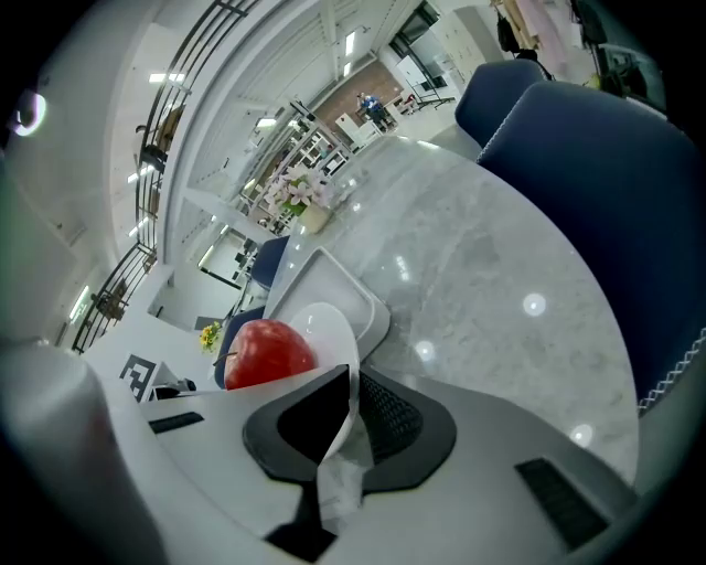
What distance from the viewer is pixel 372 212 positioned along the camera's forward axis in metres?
0.33

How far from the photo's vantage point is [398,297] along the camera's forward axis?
0.642 ft

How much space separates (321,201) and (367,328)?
405mm

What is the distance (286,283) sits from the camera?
0.50m

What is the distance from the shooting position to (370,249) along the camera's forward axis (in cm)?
27.8

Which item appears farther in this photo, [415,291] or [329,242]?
[329,242]

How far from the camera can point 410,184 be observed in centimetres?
28.3

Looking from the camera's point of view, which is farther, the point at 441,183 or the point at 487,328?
the point at 441,183

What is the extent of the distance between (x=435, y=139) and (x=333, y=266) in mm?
3419

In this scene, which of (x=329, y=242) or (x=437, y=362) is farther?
(x=329, y=242)

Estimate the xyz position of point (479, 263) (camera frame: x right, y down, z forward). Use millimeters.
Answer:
(125, -24, 144)

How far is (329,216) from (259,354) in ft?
1.50

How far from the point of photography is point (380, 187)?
364 millimetres

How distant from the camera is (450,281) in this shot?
0.16 meters

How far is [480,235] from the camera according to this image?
153 millimetres

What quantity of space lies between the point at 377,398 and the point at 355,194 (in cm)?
49.1

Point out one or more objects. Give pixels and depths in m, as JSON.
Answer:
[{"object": "apple", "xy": [264, 354], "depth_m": 0.115}]

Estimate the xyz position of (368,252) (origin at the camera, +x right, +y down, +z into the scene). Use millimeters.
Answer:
(24, -59, 278)
